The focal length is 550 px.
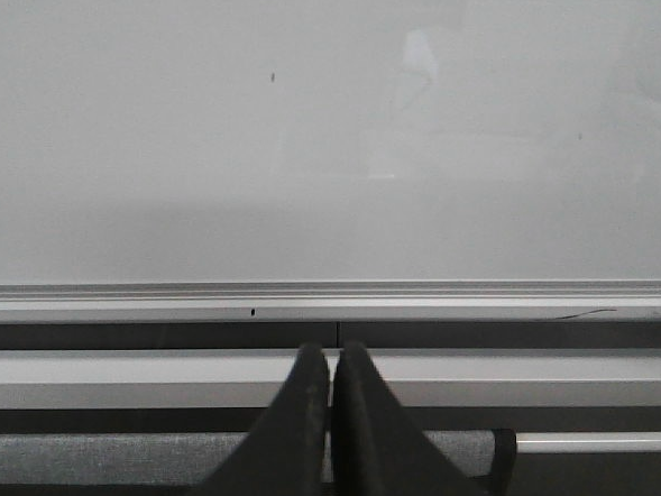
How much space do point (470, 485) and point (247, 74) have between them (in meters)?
0.16

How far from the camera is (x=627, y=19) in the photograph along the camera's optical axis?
178 mm

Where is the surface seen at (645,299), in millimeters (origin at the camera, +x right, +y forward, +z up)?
(138, 245, -22)

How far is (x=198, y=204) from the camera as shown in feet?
0.75

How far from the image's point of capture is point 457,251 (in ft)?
0.78

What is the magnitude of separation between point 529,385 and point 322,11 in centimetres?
17.9

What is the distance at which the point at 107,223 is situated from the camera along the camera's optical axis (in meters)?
0.23

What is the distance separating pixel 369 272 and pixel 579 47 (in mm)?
119

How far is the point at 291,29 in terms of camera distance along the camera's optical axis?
0.611ft

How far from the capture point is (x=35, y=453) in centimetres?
24.8

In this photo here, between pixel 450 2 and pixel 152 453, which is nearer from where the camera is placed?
pixel 450 2

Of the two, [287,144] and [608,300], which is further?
[608,300]

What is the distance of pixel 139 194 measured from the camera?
0.741 feet

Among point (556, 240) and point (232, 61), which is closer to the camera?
point (232, 61)

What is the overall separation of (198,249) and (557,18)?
0.538 feet

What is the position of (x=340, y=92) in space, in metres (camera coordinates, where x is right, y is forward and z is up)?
(0.004, 0.196, 0.056)

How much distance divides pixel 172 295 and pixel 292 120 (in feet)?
0.34

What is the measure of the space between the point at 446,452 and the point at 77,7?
0.24 meters

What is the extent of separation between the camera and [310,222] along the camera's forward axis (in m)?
0.23

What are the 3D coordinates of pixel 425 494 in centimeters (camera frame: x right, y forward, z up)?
(1.1, 6.6, -2.9)

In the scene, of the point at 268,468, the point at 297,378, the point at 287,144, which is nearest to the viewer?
the point at 268,468

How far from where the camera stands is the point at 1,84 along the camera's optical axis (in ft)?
0.67

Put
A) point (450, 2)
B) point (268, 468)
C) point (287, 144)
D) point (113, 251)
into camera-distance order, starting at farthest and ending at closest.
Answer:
point (113, 251) → point (287, 144) → point (450, 2) → point (268, 468)
